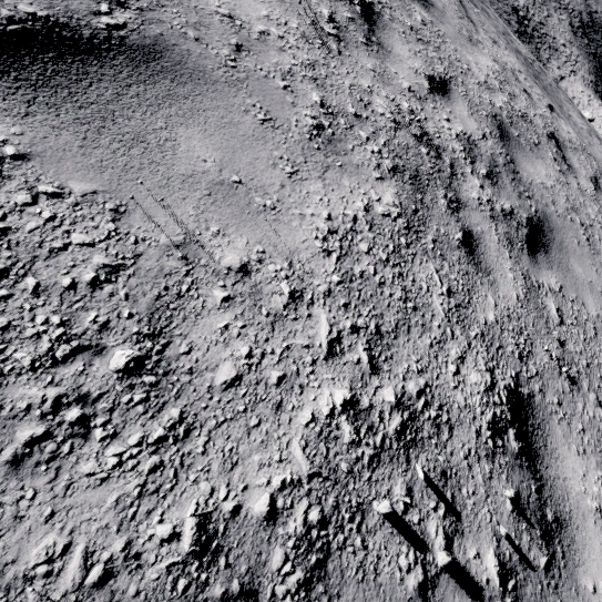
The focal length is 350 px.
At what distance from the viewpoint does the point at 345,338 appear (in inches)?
67.4

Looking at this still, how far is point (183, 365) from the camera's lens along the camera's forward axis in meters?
1.24

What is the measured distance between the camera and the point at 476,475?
1.78 m

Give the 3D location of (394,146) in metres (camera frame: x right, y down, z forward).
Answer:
(0.72, -1.19, 2.88)

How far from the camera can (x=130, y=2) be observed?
1923 mm

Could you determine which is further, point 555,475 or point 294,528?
point 555,475

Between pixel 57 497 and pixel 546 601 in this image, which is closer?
pixel 57 497

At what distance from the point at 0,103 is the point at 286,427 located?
160 cm

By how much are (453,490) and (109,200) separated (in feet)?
6.46

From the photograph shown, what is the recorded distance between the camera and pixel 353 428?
1.51m

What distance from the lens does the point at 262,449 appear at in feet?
4.12

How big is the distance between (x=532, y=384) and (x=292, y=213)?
1989mm

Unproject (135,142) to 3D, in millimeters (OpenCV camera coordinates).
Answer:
(-721, -684, 1553)

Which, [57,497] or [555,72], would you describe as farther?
[555,72]

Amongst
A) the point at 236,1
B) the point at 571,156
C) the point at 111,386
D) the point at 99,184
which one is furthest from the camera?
the point at 571,156

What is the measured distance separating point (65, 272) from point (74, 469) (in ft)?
2.07

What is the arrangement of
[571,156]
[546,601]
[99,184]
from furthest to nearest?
[571,156]
[546,601]
[99,184]

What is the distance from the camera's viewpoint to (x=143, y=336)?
1.21m

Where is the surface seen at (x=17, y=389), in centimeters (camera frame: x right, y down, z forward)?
(-80, 25, 96)

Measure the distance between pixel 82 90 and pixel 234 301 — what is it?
1105 millimetres

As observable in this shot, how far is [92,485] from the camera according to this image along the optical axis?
37.4 inches

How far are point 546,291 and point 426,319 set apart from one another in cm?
182

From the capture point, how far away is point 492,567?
1.58 metres
